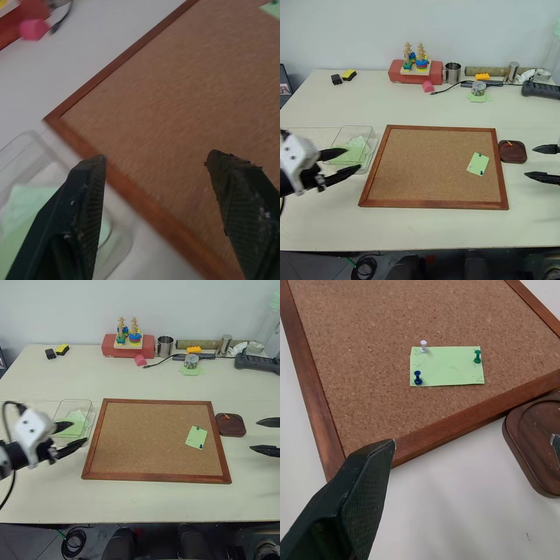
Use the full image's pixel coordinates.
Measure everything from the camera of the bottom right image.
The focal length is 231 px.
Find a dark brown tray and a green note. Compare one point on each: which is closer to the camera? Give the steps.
Dark brown tray: pixel (543, 455), depth ~ 20.1 cm
Green note: pixel (446, 365), depth ~ 23.6 cm
Compare the depths: 20.1 < 23.6
Answer: dark brown tray
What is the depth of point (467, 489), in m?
0.193
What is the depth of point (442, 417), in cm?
21.0
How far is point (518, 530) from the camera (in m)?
0.180
